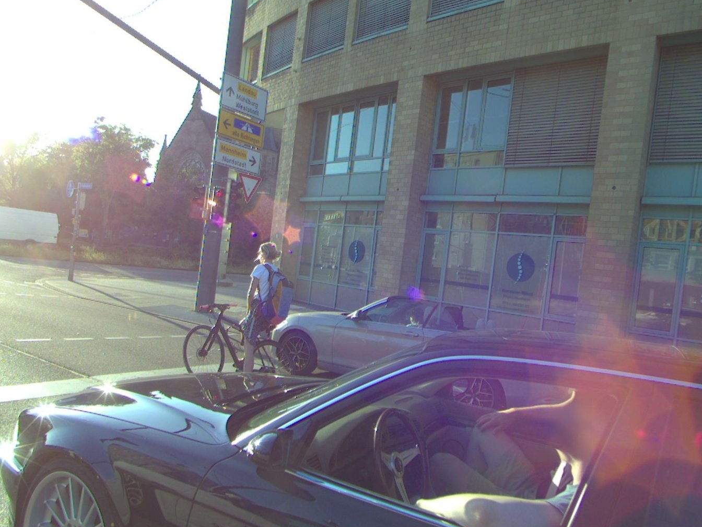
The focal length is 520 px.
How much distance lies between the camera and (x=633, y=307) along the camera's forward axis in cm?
1153

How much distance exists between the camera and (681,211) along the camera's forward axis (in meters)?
11.2

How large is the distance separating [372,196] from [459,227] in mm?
2952

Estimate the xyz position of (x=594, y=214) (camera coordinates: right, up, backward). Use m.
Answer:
(5.25, 1.02, -11.43)

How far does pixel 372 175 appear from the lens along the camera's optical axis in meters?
16.5

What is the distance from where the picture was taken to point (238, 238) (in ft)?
249

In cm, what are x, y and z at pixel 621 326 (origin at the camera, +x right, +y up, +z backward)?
(564, -127, -1102)

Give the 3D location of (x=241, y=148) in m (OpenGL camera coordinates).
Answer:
(-2.91, 2.91, -13.56)

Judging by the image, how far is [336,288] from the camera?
17117 mm

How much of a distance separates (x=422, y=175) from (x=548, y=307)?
16.0 ft

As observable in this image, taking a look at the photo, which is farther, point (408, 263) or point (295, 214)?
point (295, 214)

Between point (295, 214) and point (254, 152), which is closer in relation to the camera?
point (254, 152)

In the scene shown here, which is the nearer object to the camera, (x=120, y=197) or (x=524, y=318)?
(x=524, y=318)

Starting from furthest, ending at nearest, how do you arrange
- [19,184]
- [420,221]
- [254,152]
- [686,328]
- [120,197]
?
[19,184] → [120,197] → [420,221] → [254,152] → [686,328]

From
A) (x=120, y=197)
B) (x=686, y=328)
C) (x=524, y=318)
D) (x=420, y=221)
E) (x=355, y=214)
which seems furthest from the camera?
(x=120, y=197)

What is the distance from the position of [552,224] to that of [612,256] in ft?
11.9

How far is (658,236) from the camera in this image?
13896 mm

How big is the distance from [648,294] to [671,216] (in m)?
1.64

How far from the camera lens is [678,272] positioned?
11142 mm

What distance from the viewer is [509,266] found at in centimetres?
1323

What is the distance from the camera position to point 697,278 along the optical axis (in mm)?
11006

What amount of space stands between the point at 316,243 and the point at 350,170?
2775mm

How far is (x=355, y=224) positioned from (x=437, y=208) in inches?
222
